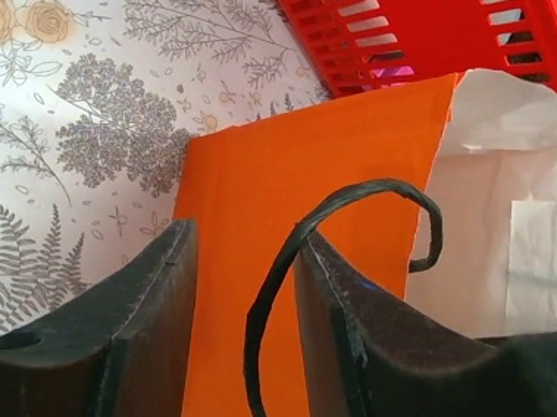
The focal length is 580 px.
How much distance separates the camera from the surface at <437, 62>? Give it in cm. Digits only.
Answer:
41.2
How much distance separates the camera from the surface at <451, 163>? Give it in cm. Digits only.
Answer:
31.9
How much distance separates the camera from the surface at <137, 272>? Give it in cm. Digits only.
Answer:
10.5
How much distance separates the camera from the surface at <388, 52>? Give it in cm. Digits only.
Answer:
44.1
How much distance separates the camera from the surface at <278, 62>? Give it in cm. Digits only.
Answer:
49.1
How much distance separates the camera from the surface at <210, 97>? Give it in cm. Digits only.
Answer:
44.7
